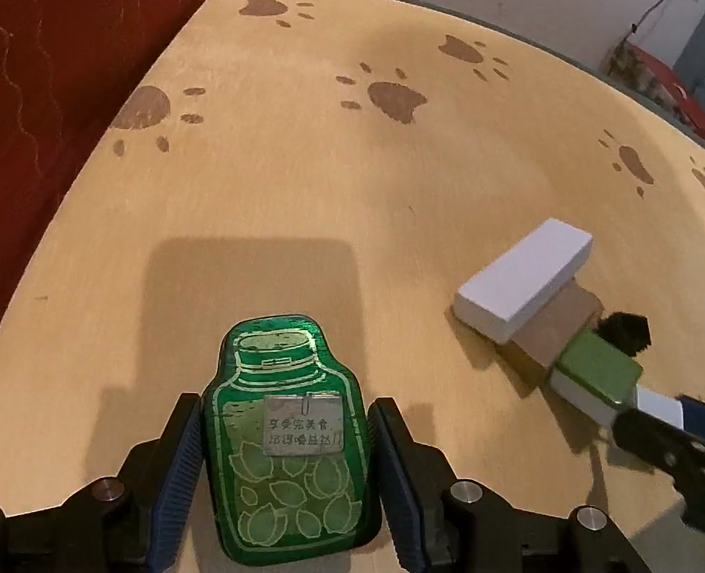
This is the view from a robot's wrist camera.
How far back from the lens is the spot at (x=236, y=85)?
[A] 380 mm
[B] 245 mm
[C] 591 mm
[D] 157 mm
[B]
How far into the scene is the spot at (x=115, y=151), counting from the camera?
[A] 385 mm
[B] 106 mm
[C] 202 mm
[C]
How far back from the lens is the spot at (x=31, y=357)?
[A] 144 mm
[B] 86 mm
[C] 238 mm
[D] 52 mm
[A]
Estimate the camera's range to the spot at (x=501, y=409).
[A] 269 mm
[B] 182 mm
[B]
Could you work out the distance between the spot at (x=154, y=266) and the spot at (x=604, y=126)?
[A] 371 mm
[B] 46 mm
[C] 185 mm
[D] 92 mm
[A]
